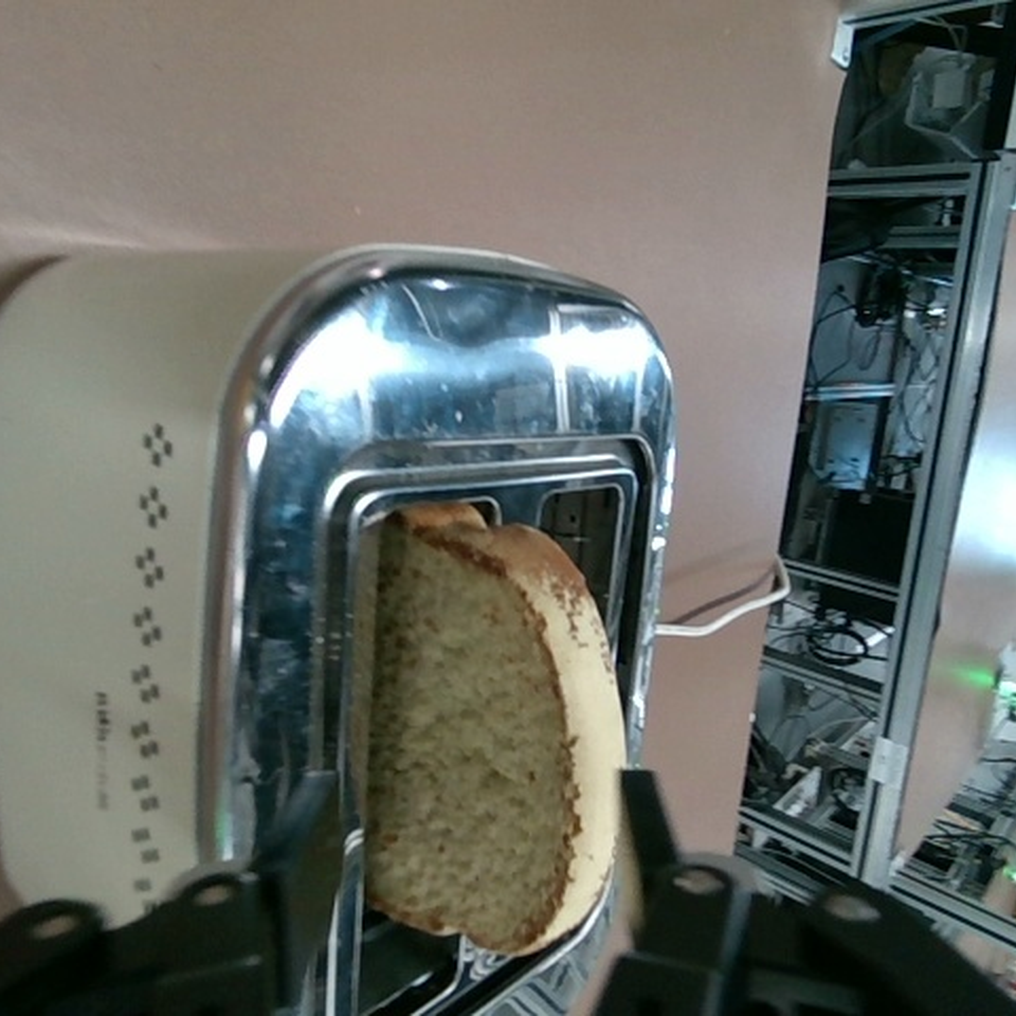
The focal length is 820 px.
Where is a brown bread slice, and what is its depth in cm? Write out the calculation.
Location: (477, 741)
Edges: (473, 942), (508, 525)
Apparent span = √((508 − 473)² + (942 − 525)²) = 418 px
Real span ≈ 9.7 cm
Depth = focal length × real span ÷ apparent span = 820 × 9.7 ÷ 418 = 19.0 cm
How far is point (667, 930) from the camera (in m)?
0.102
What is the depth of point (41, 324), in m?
0.221
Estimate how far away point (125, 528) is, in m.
0.176
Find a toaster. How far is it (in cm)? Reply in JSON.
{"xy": [106, 614], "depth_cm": 18.6}
